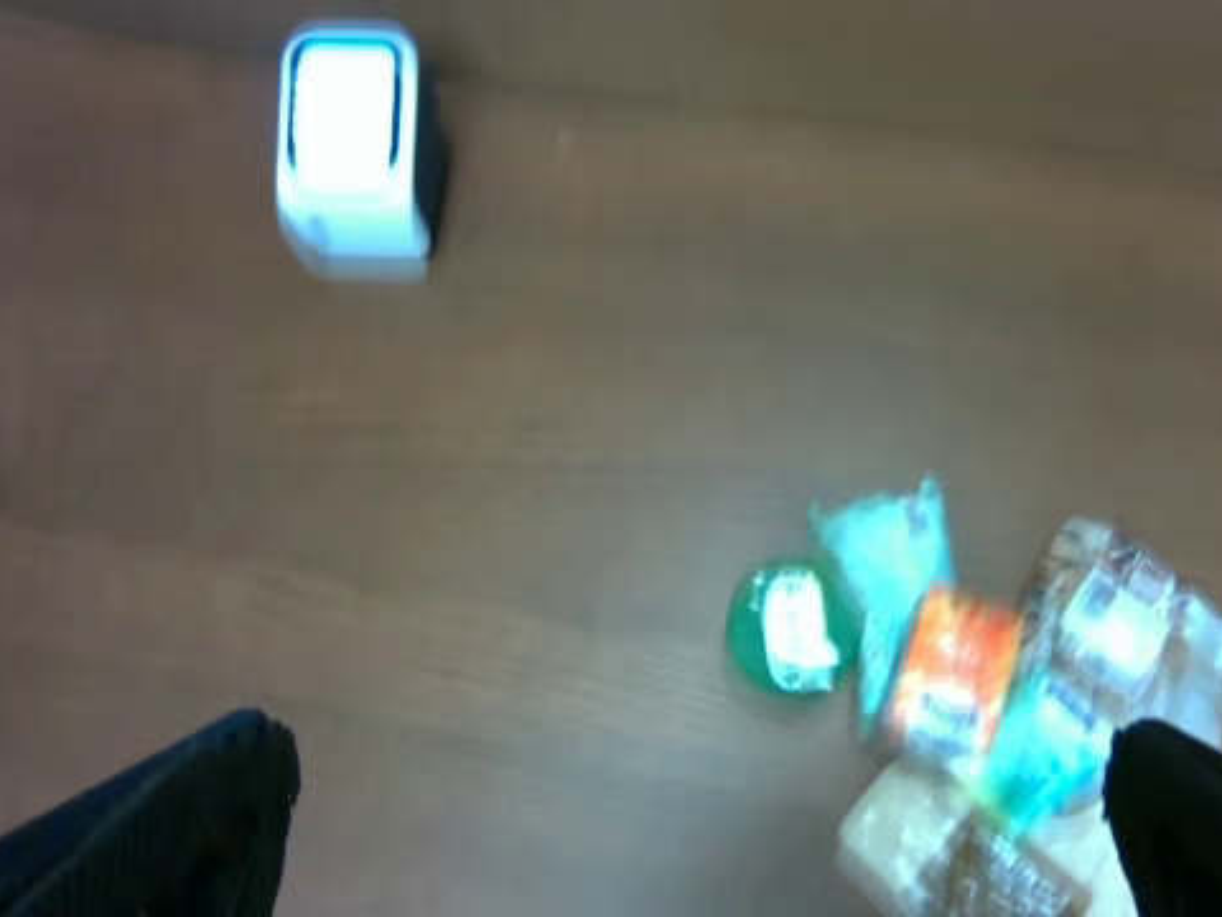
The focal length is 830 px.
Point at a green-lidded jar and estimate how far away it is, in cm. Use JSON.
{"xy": [790, 622], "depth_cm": 40.5}
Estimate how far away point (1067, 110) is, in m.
0.577
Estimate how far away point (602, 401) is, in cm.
52.7
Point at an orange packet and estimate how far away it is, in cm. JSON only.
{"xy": [961, 653], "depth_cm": 40.8}
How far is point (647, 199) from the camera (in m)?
0.573
